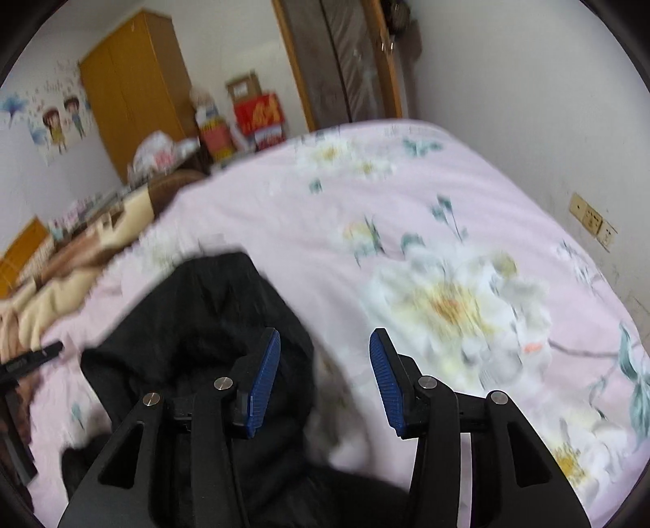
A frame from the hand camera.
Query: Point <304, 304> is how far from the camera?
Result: 29.0 centimeters
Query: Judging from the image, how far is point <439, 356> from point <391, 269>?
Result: 12.1 centimeters
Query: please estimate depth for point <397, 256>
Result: 29.9 centimeters
